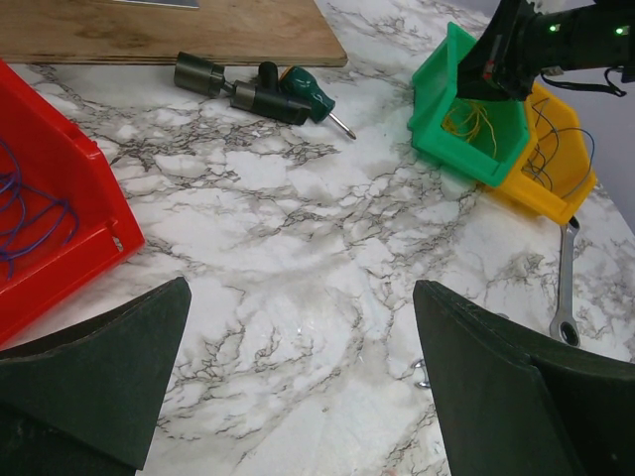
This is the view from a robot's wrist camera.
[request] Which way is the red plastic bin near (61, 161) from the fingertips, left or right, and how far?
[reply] My estimate is 0.142 metres left.
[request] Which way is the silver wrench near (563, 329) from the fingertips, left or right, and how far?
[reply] My estimate is 0.286 metres right.
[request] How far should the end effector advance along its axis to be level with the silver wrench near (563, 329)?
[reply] About 0.126 metres.
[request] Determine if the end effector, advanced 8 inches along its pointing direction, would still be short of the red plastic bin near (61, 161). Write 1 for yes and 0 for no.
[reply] 0
